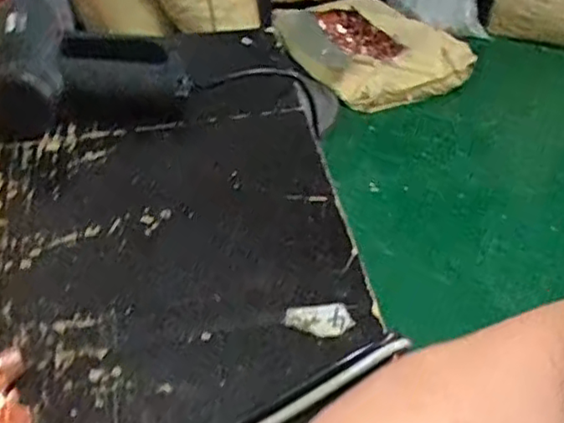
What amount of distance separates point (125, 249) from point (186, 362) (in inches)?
4.41

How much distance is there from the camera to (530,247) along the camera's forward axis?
1671 millimetres

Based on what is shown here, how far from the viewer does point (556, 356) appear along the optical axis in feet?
1.001

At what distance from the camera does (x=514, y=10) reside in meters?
2.610

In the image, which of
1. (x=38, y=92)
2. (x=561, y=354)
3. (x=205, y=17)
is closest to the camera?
(x=561, y=354)

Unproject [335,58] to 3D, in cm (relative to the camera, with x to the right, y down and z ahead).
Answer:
(18.4, -52.2, 226.9)

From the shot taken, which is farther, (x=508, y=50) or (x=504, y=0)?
(x=504, y=0)

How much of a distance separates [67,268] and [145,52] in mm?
259

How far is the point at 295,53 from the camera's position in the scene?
7.389ft

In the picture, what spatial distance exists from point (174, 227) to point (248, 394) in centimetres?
15.7

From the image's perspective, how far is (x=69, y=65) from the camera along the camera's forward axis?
0.621 meters

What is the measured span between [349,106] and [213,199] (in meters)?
1.719

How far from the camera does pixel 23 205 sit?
517mm

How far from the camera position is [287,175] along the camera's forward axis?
1.732 feet

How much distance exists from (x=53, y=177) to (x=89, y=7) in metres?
1.942

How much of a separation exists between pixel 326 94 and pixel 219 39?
1.468 metres

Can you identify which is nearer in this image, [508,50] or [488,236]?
[488,236]

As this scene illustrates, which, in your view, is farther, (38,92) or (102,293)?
(38,92)

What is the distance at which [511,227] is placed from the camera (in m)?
1.695

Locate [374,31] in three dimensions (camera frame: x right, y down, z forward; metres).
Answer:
(0.347, -0.677, 2.490)

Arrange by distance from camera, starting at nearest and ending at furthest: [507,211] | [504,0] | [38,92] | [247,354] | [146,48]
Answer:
[247,354] → [38,92] → [146,48] → [507,211] → [504,0]

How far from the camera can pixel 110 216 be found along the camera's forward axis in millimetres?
502

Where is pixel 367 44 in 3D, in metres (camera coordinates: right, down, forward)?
(0.333, -0.649, 2.580)
